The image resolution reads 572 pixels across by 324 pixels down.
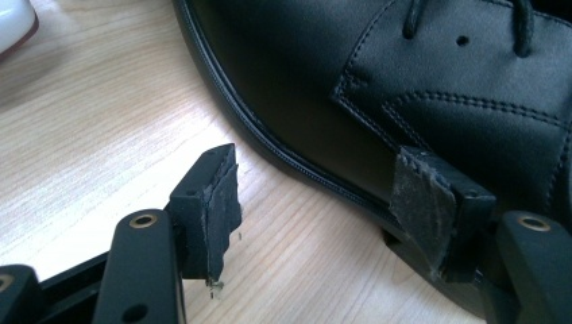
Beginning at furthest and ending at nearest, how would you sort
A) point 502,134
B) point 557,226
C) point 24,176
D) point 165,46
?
1. point 165,46
2. point 24,176
3. point 502,134
4. point 557,226

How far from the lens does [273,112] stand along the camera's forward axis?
13.7 centimetres

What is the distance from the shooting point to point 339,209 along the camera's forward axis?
159 mm

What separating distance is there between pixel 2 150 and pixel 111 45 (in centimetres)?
7.1

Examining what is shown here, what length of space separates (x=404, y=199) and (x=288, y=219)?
70 mm

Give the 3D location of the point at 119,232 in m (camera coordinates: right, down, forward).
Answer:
(-0.036, 0.015, 0.063)

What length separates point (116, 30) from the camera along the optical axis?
6.22 inches

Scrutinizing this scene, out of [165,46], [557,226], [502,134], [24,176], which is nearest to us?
[557,226]

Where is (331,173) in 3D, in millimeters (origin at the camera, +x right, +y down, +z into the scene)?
(22, 5, 141)

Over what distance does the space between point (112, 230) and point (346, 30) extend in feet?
0.42

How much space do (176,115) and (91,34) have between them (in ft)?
0.21

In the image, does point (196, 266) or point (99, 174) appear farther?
point (99, 174)

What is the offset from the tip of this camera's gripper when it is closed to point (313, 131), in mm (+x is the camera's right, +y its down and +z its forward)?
(2, -15, 18)

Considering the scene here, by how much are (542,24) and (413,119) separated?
45 mm

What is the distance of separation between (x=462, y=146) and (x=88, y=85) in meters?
0.17

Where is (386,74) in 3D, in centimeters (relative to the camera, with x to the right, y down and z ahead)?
(3.6, -3.1, 10.4)

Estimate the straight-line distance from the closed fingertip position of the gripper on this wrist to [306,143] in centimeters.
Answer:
2.7

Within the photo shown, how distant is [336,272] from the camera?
0.485ft

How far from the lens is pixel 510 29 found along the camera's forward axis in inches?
3.59

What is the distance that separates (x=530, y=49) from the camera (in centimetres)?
8.9

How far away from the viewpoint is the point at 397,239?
0.487 feet

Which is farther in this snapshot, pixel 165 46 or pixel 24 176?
pixel 165 46

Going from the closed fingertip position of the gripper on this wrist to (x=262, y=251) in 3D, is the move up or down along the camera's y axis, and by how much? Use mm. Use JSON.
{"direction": "down", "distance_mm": 41}

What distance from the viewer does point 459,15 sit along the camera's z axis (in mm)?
97

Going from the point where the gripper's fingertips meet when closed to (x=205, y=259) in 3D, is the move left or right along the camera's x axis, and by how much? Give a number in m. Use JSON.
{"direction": "left", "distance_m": 0.031}

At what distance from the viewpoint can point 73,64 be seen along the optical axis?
0.15 m

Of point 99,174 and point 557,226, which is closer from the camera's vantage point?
point 557,226
